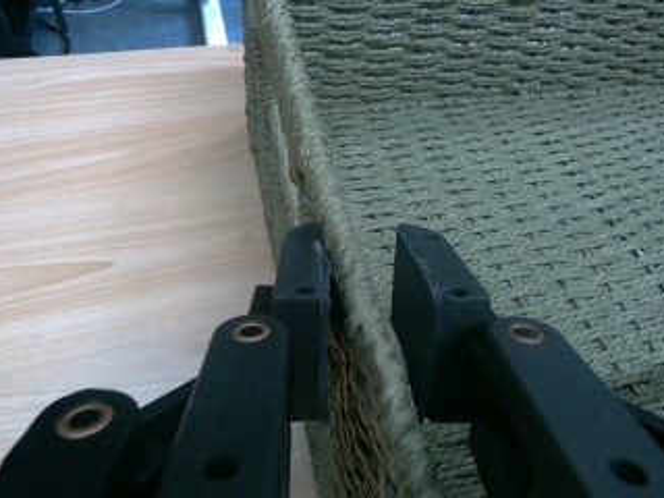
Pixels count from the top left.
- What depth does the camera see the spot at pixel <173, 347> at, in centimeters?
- roughly 18.9 cm
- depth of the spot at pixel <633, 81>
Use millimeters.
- roughly 331 mm
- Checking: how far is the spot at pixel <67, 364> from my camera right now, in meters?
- roughly 0.180 m
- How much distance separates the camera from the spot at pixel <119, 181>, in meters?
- roughly 0.245 m
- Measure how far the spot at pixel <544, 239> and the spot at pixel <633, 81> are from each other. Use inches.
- roughly 7.3 in
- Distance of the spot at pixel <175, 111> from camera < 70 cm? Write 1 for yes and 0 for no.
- 1
